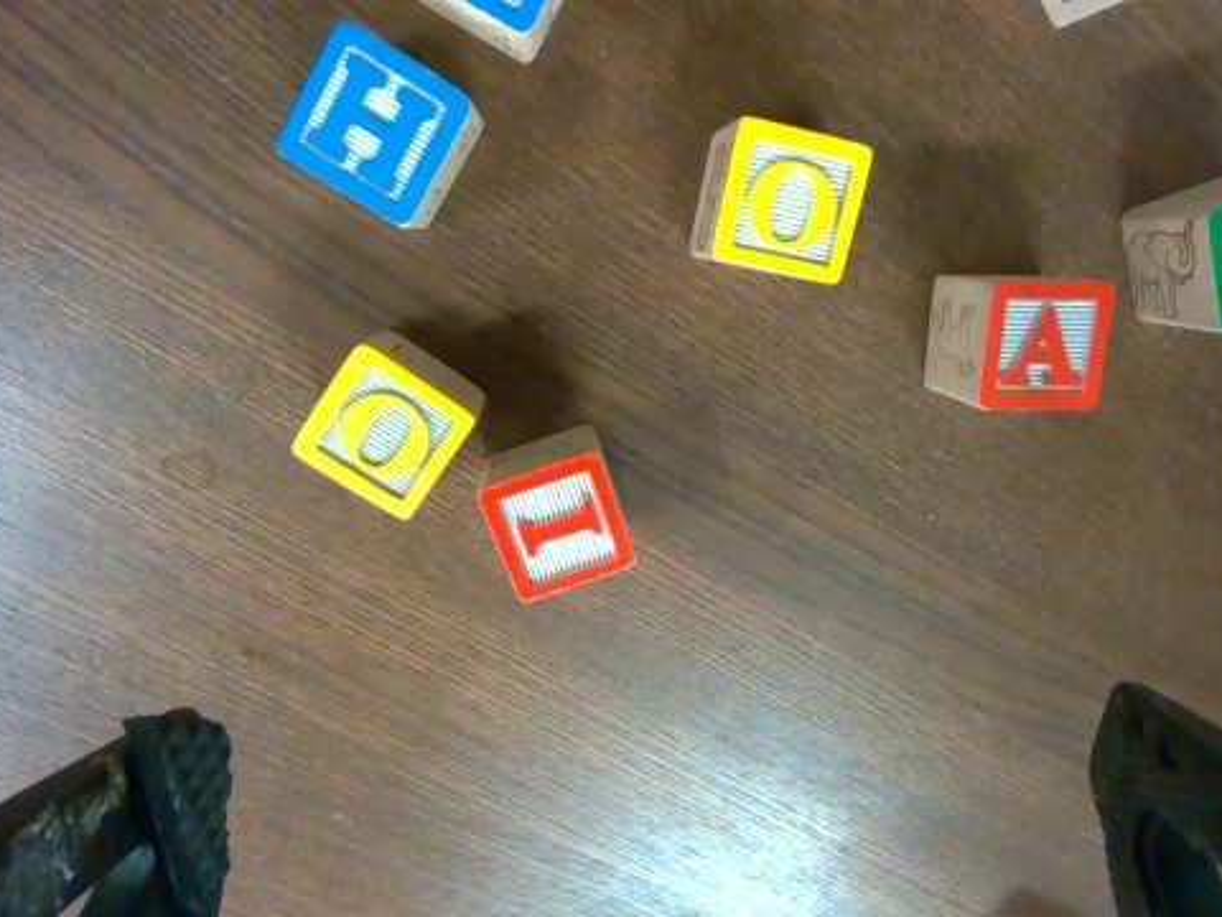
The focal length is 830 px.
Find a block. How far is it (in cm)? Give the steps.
Location: (782, 187)
Endpoints: (765, 272), (796, 127)
Apparent span = √((796 - 765)² + (272 - 127)²) = 148 px
True span ≈ 3.0 cm
Depth = focal length · true span / apparent span = 830 · 3.0 / 148 = 16.8 cm
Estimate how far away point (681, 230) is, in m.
0.207
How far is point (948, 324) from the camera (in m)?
0.208
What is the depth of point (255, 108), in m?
0.191
